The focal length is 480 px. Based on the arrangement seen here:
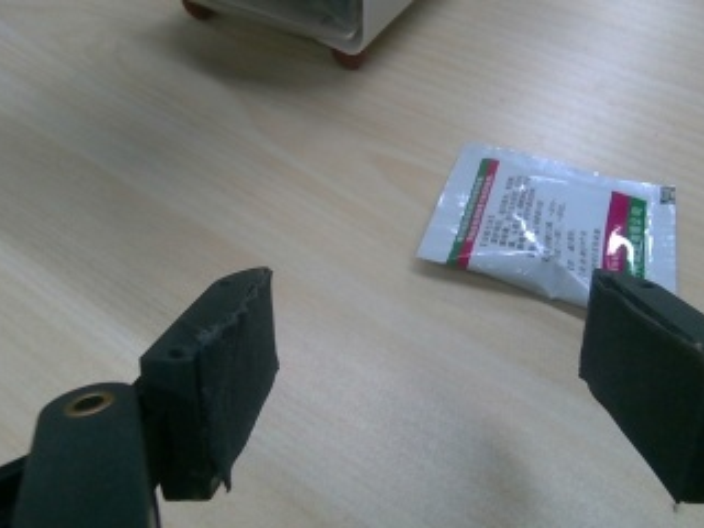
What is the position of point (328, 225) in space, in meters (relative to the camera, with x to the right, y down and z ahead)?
(-0.008, -0.014, 0.175)

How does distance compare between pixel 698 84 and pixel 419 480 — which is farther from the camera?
pixel 698 84

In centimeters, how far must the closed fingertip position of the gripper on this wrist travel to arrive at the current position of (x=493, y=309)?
5.2

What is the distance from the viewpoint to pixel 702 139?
0.648 ft

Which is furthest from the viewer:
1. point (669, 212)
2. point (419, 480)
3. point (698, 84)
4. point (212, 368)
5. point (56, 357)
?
point (698, 84)

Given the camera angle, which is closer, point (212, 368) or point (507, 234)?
point (212, 368)

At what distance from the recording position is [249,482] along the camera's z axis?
127 mm

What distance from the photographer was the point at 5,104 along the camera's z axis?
0.720 feet

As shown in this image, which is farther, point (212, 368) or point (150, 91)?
point (150, 91)

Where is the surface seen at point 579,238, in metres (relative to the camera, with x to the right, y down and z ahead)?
(0.079, -0.009, 0.160)

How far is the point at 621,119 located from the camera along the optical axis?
20.6 cm

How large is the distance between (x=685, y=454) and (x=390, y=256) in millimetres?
111

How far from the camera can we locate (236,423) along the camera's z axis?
7.8 centimetres

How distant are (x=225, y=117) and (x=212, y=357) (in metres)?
0.164

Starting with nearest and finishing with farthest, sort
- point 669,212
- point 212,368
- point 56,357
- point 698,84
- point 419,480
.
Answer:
1. point 212,368
2. point 419,480
3. point 56,357
4. point 669,212
5. point 698,84

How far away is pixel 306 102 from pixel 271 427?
5.65 inches

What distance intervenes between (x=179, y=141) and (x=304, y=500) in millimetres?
149

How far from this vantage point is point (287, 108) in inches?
8.41

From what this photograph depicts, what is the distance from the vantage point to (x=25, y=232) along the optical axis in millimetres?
177

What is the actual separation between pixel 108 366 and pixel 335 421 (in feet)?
0.229

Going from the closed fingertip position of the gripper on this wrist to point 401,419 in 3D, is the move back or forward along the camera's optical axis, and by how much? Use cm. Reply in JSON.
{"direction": "forward", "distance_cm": 2.3}

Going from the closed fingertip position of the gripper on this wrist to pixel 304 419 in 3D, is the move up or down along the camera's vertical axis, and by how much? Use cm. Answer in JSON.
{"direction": "down", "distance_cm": 3.7}

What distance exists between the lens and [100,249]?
17.2 centimetres

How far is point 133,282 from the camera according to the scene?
0.536ft

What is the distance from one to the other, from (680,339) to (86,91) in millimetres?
247

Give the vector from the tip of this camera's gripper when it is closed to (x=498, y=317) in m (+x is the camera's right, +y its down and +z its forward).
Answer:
(0.031, 0.011, 0.040)

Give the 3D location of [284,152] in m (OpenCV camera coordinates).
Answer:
(-0.027, -0.045, 0.198)
